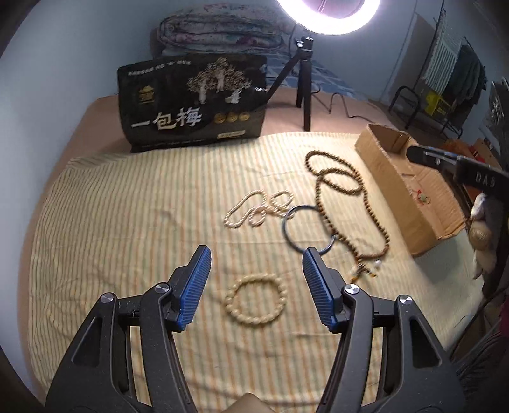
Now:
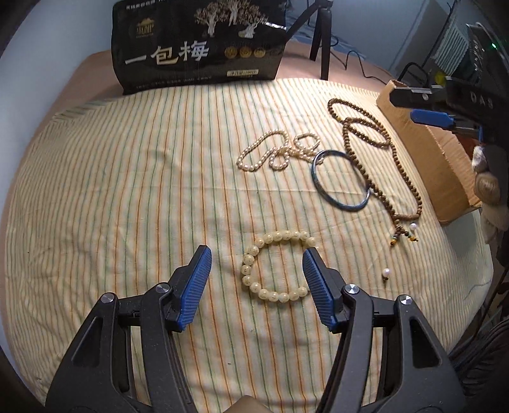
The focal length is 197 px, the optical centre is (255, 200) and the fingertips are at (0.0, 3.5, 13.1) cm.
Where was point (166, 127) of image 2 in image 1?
[169, 189]
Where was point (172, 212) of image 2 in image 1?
[176, 259]
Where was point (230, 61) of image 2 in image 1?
[220, 125]
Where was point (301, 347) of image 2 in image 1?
[270, 358]
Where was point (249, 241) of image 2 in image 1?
[231, 280]
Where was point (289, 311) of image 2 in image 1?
[260, 331]
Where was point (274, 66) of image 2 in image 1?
[258, 125]
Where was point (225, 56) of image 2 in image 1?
[215, 121]
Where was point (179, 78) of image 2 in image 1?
[178, 140]
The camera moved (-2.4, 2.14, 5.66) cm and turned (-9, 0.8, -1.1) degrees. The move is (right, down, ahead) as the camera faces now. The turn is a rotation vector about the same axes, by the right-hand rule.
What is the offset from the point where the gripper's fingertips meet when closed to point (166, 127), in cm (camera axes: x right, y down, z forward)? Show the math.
In image 1: (169, 189)
Lens distortion: too large to triangulate
Depth ≈ 18.3 cm
Right of the camera ≈ -9.4 cm
Down from the camera ≈ -7.7 cm
From the fingertips = (right, down, depth) - fingertips = (-9.4, -7.7, 18.3) - (0.0, 3.5, 13.1) = (-9.4, -11.2, 5.2) cm
Is that point where the fingertips would close? no
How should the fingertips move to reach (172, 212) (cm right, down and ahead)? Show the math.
In image 1: (176, 259)
Lens distortion: too large to triangulate
Depth ≈ 14.4 cm
Right of the camera ≈ -6.5 cm
Down from the camera ≈ 0.9 cm
From the fingertips = (right, down, depth) - fingertips = (-6.5, 0.9, 14.4) - (0.0, 3.5, 13.1) = (-6.5, -2.6, 1.3) cm
Is that point where the fingertips would close? no
